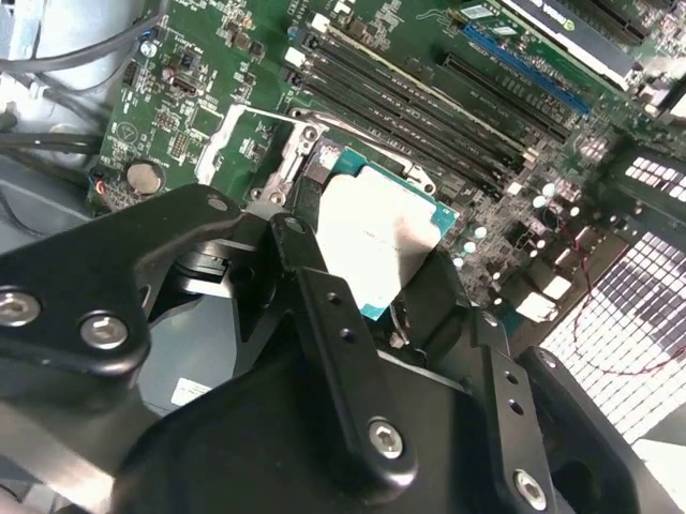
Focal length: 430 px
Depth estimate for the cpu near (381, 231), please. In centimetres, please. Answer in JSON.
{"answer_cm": 14.2}

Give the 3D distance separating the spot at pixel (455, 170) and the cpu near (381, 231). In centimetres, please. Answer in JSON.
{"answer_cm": 14.4}

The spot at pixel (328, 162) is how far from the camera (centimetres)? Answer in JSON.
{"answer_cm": 26.2}

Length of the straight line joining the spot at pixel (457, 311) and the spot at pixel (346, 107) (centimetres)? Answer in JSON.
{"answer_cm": 16.3}

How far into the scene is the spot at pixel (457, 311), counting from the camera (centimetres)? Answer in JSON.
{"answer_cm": 12.5}

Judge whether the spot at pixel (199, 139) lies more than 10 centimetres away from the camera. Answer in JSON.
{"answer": true}

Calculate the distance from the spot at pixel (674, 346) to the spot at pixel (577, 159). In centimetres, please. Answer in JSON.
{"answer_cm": 12.4}

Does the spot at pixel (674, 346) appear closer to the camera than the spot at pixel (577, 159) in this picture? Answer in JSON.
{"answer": true}

